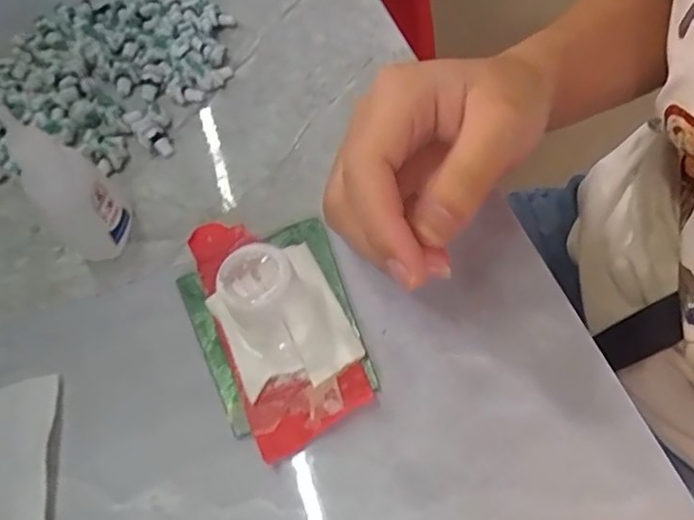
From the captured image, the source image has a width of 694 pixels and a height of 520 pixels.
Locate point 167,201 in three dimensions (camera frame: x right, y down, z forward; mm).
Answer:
(-88, -29, 284)

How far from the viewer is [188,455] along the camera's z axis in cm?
21.5

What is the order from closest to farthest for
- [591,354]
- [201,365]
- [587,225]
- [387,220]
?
[387,220] → [591,354] → [201,365] → [587,225]

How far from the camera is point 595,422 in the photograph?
0.194m

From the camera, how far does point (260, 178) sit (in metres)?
0.278

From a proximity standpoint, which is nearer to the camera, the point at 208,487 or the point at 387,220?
the point at 387,220

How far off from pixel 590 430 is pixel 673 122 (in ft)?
0.547

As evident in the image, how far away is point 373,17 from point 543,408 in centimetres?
24.5

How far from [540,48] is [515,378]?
0.146 metres

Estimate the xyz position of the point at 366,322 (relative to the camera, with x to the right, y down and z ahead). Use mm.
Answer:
(8, 26, 231)

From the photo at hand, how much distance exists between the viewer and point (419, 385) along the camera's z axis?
0.214 metres

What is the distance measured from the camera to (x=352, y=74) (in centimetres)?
31.1

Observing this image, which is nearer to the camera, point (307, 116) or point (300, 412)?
point (300, 412)

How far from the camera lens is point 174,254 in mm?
265

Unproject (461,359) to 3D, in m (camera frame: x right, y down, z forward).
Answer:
(0.046, 0.040, 0.218)

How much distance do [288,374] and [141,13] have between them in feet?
0.835

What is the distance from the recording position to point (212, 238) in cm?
25.6

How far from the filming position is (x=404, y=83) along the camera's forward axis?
19.7 cm

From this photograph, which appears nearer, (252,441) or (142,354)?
(252,441)

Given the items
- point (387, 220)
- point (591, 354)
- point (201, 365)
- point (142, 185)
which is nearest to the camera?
point (387, 220)

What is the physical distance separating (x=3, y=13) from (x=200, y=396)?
0.345 metres

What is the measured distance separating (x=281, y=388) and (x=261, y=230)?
0.078m

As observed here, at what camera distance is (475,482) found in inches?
7.61
